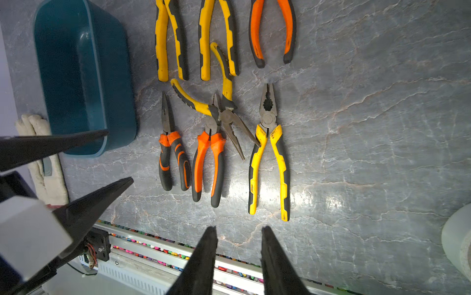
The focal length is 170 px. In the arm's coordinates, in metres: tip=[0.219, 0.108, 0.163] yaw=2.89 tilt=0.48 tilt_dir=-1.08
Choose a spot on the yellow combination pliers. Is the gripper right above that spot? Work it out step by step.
Yellow combination pliers: pixel (267, 127)
Going straight down, the gripper lands at: (273, 168)
Error right in the picture ≈ -0.008 m
Error up in the picture ≈ 0.056 m
Picture right, in the arm's axes = (cos(yaw), sin(yaw)) = (cos(2.89), sin(2.89)) = (-0.969, 0.249)
Picture up, in the arm's axes = (-sin(yaw), cos(yaw)) = (-0.249, -0.969)
Move = error right × picture right + error up × picture up = -0.008 × (-0.969, 0.249) + 0.056 × (-0.249, -0.969) = (-0.006, -0.056) m
Target = tip + move = (0.219, 0.108) + (-0.006, -0.056) = (0.213, 0.052) m
Length of the move = √((-0.006)² + (-0.056)²) = 0.056 m
Lined up (within 0.02 m)? 0.056 ≥ 0.02, so no
